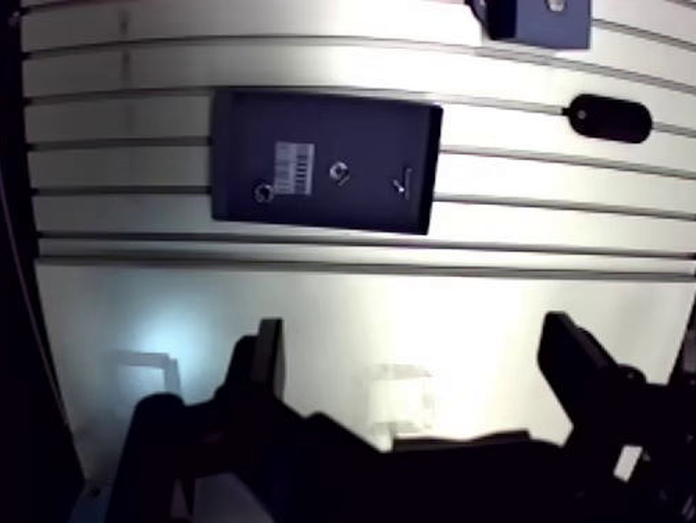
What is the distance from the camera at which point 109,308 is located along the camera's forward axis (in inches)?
21.39

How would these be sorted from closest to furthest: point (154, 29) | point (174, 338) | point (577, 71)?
1. point (154, 29)
2. point (577, 71)
3. point (174, 338)

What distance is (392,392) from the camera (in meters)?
0.596

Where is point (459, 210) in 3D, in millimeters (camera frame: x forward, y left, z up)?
(538, -114, 52)

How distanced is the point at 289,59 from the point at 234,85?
0.193 ft

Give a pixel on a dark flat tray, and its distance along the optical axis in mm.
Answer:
[238, 138], 496 mm

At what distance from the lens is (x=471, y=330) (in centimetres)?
57.5

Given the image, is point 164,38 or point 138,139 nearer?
point 164,38

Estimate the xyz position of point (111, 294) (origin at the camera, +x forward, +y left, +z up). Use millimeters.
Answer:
(537, 255, -35)

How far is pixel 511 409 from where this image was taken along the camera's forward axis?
616 millimetres

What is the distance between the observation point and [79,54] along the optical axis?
461 mm

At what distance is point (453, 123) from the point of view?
0.506 metres

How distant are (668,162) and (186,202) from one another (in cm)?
53.6

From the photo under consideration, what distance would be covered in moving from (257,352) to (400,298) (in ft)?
1.390

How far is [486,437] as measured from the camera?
628 millimetres

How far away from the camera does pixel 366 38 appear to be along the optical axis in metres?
0.478

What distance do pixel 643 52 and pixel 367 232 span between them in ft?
1.197

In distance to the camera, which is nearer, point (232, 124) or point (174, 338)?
point (232, 124)

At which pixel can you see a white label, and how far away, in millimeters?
(296, 167), 508 millimeters
